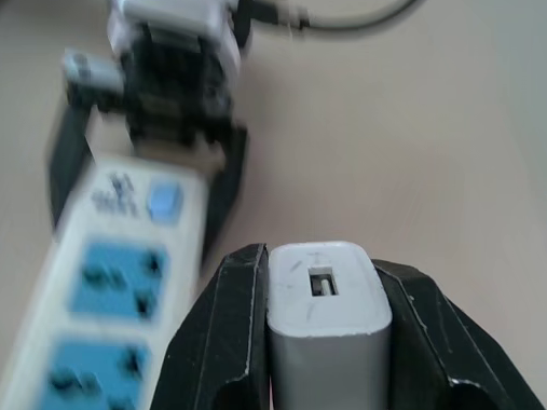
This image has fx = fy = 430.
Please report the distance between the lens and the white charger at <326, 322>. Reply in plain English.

The distance between the lens and the white charger at <326, 322> is 0.072 meters.

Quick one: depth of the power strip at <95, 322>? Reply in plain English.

The estimated depth of the power strip at <95, 322> from the camera is 0.157 meters.

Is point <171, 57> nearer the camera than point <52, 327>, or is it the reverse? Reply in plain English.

Of point <52, 327> and point <171, 57>, the one nearer the lens is point <52, 327>.

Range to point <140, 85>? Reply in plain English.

The photo places point <140, 85> at a depth of 0.192 meters.

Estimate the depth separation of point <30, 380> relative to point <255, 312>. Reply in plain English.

Along the optical axis, point <30, 380> is offset behind point <255, 312> by 0.073 meters.

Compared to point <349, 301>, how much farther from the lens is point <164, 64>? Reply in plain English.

Measured from the camera, point <164, 64> sits behind point <349, 301> by 0.119 meters.

